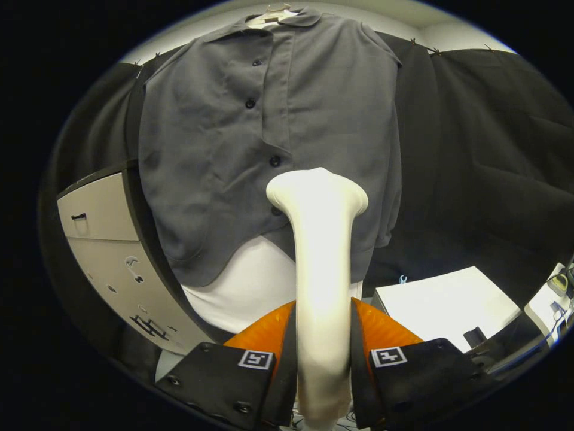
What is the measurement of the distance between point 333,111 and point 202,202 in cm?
23.4

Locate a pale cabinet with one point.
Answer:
(109, 251)

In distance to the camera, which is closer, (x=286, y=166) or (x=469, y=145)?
(x=286, y=166)

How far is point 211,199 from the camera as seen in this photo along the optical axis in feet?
0.867

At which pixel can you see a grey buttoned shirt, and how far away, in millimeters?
(247, 137), 247 millimeters

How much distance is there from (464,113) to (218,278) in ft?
4.129

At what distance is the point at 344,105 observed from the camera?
227 mm

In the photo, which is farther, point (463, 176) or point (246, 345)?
point (463, 176)

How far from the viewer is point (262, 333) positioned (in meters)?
0.092

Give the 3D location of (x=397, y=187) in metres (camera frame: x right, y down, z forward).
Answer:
(0.182, -0.056, 0.286)

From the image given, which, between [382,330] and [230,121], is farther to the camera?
[230,121]

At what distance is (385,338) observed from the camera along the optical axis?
2.84 inches

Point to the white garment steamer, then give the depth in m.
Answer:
(321,257), 0.125 m

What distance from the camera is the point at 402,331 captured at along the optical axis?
0.242ft

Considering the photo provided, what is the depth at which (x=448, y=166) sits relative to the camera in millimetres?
738

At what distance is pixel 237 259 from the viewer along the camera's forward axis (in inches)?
11.96

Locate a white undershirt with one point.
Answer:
(240,293)

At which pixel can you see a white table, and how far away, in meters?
[444,299], 0.478 meters

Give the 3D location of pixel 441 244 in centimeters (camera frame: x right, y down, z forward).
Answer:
(86.9, 18.6, 85.1)

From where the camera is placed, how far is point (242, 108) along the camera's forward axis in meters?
0.240

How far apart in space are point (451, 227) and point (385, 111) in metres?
0.976

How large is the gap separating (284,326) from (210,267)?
0.249m
